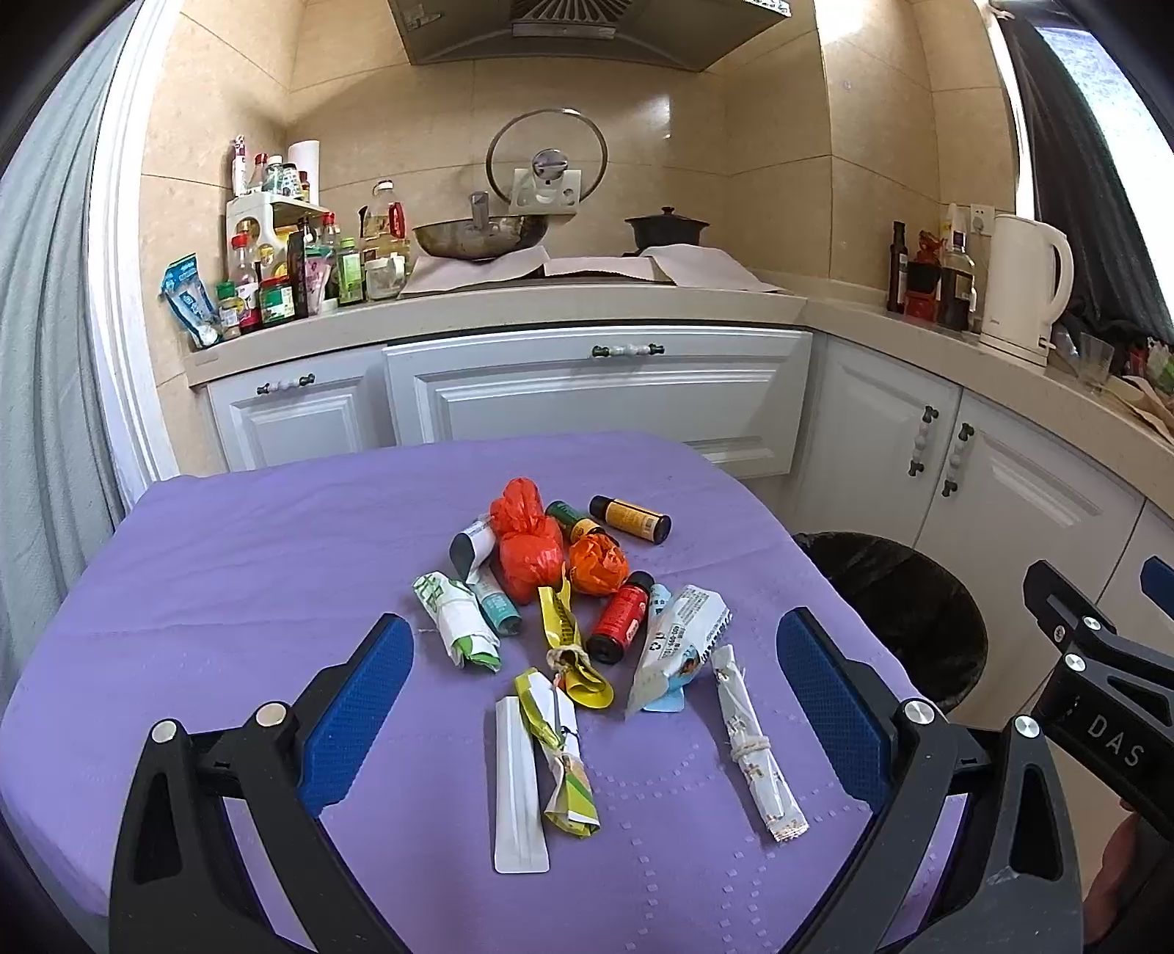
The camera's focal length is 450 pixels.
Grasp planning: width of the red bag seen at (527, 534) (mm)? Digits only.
44
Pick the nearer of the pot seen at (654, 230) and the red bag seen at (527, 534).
red bag
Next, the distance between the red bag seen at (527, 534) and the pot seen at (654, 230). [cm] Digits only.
89.0
